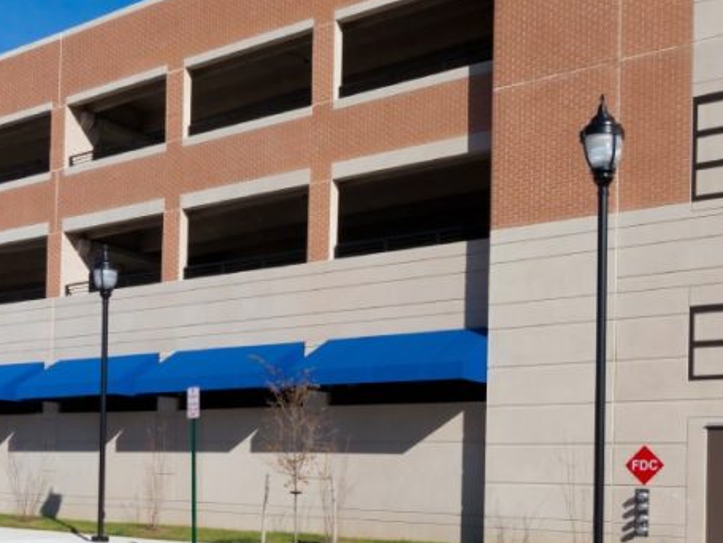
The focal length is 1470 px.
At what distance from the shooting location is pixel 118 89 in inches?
1462

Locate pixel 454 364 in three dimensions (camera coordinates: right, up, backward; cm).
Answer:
(166, -166, -2636)

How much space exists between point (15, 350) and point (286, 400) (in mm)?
11814

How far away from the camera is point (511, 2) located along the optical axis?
26822mm

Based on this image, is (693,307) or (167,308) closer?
(693,307)

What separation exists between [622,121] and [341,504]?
9862 mm

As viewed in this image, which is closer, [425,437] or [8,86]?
[425,437]

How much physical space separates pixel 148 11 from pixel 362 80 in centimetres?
573

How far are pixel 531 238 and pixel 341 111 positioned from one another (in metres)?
6.71

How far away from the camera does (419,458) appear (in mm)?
28454

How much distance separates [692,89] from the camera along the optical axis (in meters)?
24.1

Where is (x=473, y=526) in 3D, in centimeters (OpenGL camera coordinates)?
(206, -468, -2717)

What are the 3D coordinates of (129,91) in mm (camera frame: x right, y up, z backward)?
(-5916, 4586, -37329)

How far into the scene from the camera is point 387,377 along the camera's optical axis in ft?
90.2

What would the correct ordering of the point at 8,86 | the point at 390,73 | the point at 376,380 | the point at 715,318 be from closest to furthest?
the point at 715,318 → the point at 376,380 → the point at 390,73 → the point at 8,86

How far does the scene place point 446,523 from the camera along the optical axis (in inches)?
1090

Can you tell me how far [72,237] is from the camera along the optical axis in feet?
126

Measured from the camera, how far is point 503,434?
26169 mm

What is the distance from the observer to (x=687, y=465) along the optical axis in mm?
23428

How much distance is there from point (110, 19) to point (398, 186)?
922 centimetres

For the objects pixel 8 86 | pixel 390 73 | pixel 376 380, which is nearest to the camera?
pixel 376 380

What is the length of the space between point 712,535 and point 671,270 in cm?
428

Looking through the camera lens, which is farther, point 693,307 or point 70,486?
point 70,486
